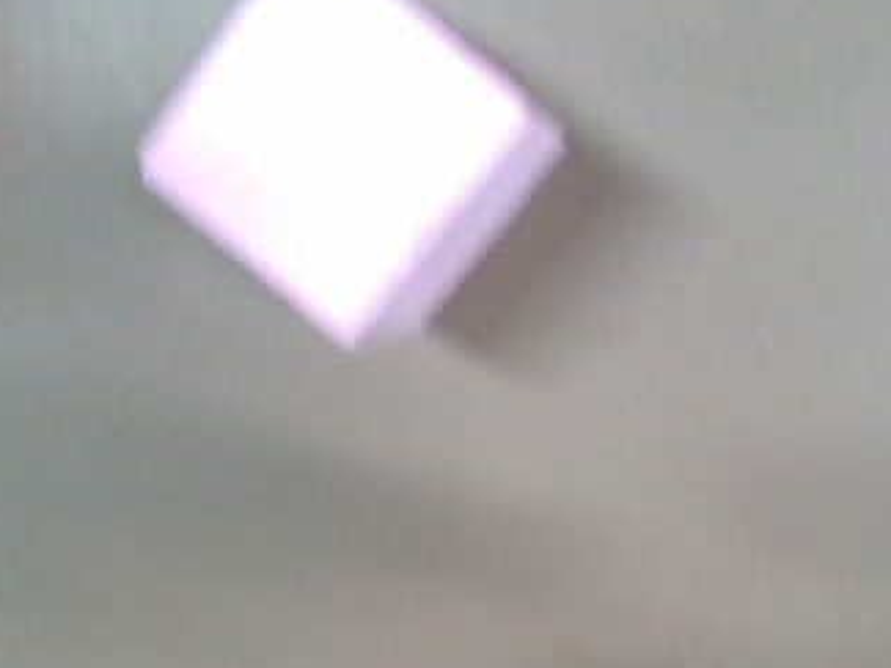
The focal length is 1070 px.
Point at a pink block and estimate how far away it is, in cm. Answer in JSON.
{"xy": [336, 141], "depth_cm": 21.9}
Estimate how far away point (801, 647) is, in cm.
28.3
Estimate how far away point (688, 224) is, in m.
0.269
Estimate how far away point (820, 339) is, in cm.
26.9
